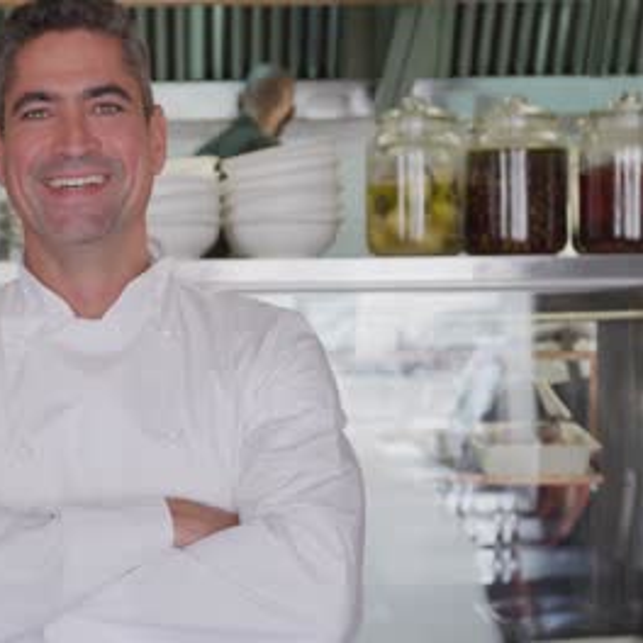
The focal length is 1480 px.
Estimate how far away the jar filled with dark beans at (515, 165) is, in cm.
210.9
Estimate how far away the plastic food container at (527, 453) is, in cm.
227.1
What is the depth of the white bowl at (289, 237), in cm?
213.5
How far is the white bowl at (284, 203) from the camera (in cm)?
212.1
